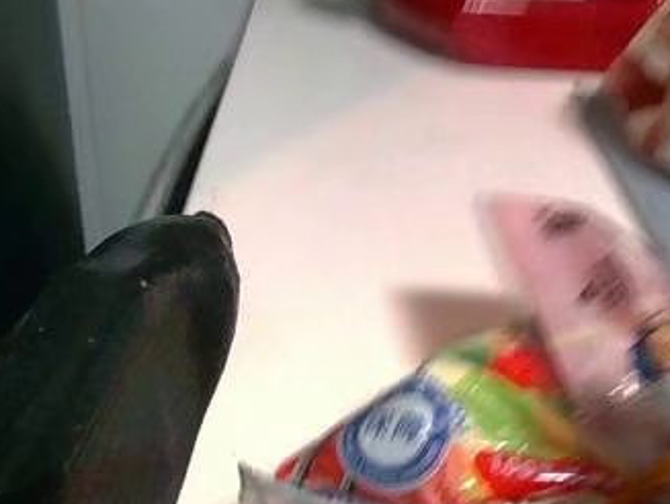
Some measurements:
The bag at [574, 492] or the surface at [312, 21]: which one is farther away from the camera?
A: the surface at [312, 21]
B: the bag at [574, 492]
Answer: A
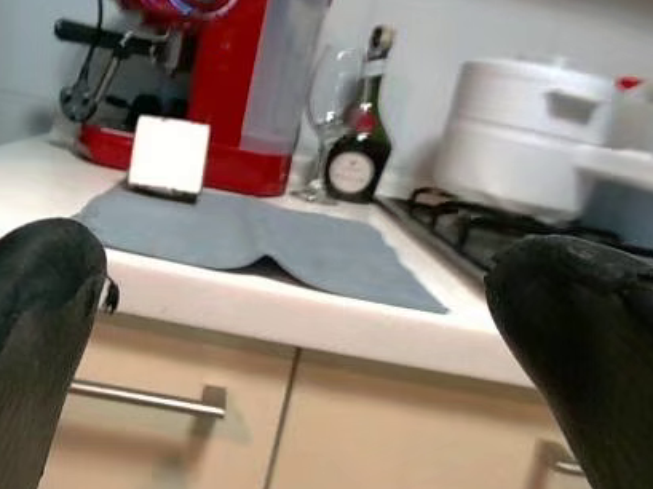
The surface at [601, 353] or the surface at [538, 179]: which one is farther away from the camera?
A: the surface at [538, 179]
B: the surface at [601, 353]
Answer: A
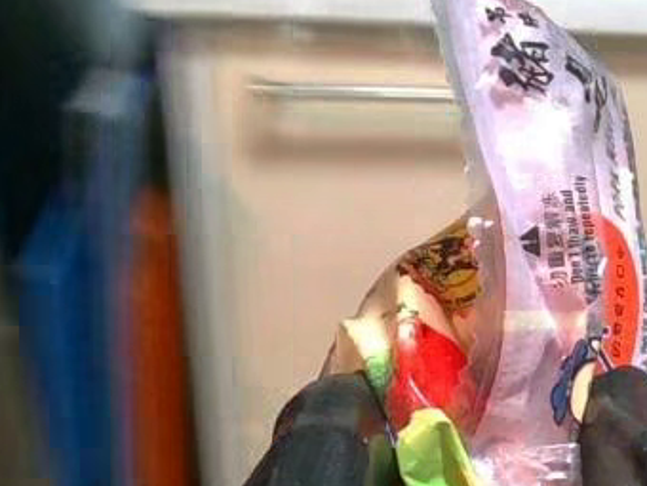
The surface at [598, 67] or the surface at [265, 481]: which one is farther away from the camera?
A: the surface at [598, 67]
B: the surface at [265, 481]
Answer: A
